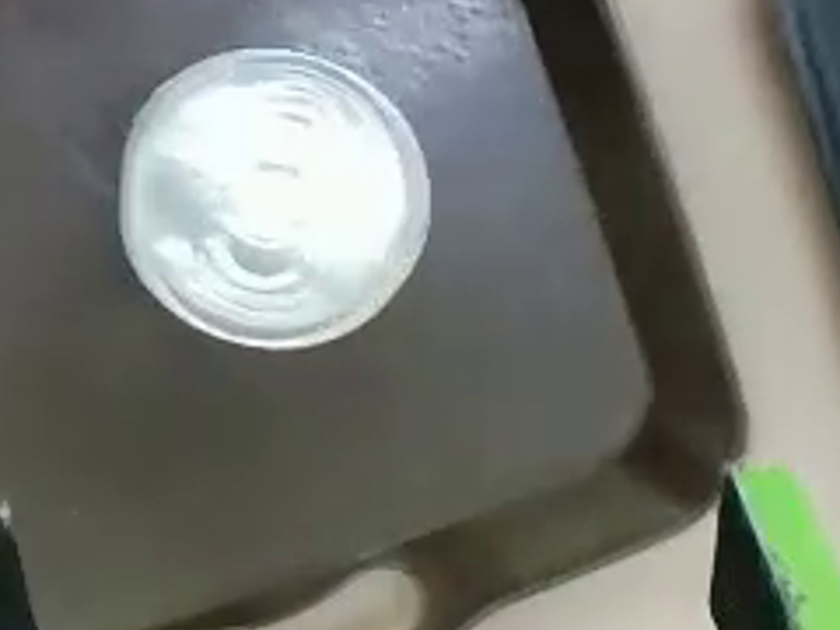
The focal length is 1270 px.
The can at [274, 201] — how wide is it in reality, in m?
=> Roughly 0.053 m.
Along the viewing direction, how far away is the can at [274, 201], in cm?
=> Around 21.6 cm.
